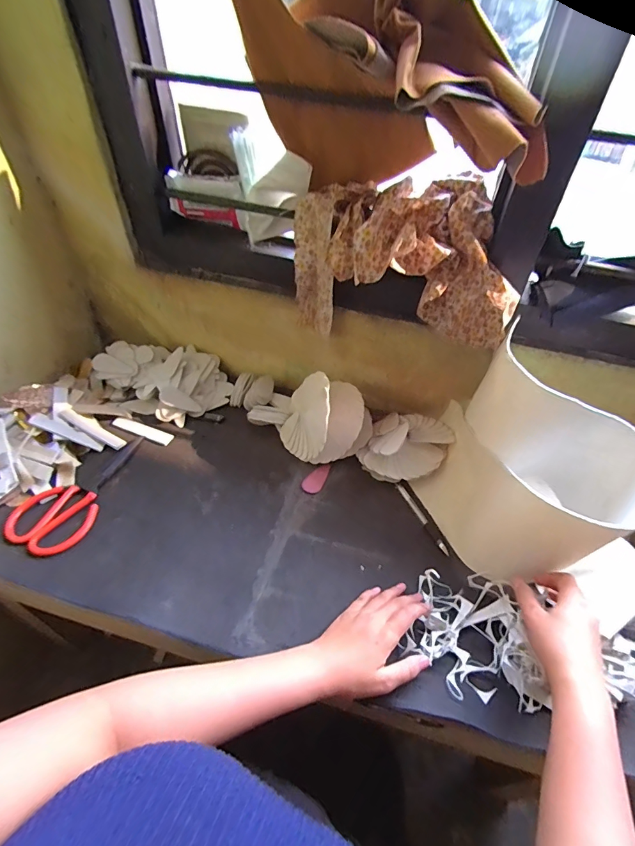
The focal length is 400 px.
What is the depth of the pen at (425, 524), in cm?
58.7
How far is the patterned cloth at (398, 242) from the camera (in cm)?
56.7
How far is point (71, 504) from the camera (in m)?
0.565
